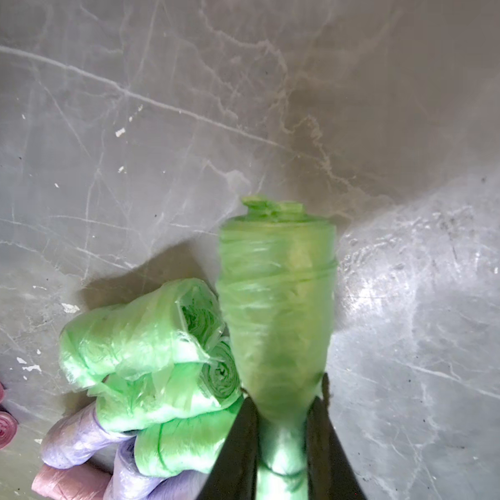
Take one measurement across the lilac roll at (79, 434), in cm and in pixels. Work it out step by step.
Actual span ≈ 3.4 cm
Edges: (70, 416), (91, 456)
Span in the image = √((91 − 70)² + (456 − 416)²) = 45 px
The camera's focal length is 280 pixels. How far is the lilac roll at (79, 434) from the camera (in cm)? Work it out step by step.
Distance = focal length × actual span / span in the image = 280 × 3.4 / 45 = 21.2 cm
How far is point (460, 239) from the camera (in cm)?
12.1
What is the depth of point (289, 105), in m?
0.118
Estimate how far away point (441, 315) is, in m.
0.137
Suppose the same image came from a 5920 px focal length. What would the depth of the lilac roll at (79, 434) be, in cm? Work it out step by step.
Distance = focal length × actual span / span in the image = 5920 × 3.4 / 45 = 447.3 cm
